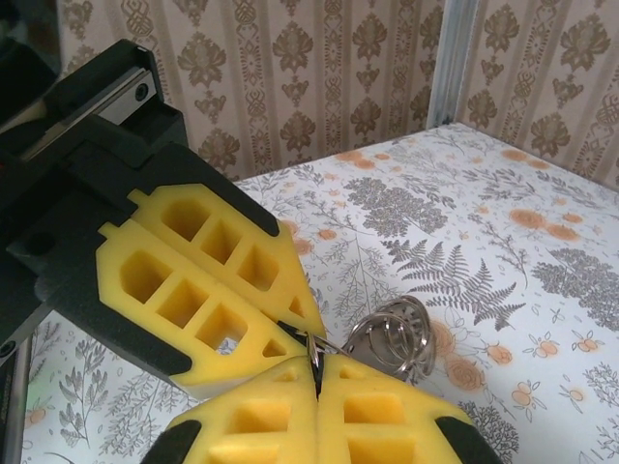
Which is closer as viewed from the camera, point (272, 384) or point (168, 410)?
point (272, 384)

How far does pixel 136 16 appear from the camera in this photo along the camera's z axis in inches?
18.48

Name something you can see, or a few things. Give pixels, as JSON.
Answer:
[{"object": "keyring", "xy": [311, 343]}, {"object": "rings", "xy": [392, 338]}]

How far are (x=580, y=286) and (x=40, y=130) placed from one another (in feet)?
1.467

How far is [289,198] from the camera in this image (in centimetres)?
52.4

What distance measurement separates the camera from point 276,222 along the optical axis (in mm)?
110

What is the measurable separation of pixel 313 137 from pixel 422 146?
0.627ft

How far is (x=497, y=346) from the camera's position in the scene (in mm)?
324

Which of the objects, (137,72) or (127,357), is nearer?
(127,357)

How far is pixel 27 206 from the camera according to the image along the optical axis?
0.089 meters

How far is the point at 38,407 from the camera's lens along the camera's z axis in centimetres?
29.4

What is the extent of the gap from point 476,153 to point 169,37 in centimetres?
49.0

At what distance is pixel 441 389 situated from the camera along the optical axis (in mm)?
295

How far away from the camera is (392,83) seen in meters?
0.705

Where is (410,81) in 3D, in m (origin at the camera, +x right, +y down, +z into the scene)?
(0.189, -0.288, 0.722)

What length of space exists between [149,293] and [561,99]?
26.81 inches

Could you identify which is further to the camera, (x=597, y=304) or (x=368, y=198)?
(x=368, y=198)

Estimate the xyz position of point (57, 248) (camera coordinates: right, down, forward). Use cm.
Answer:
(-6.0, 0.4, 8.7)
